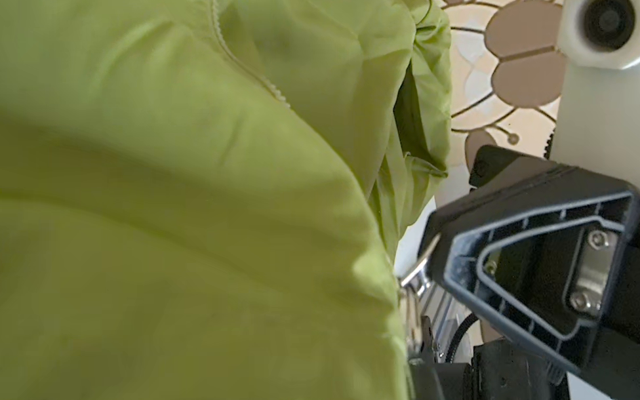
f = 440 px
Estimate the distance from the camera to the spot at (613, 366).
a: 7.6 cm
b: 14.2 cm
b
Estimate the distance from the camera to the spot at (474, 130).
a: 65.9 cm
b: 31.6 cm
a
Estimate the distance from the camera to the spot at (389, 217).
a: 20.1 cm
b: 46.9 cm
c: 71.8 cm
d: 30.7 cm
d
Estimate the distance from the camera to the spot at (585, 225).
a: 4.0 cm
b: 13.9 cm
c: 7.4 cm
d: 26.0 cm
b
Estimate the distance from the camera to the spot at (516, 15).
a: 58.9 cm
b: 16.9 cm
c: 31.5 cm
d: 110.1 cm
a
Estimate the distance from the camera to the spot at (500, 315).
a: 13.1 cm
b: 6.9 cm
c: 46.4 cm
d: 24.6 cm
a
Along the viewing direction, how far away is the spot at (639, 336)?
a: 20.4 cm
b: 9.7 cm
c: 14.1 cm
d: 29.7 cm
c
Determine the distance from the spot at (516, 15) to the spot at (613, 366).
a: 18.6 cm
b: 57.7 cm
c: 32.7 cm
b
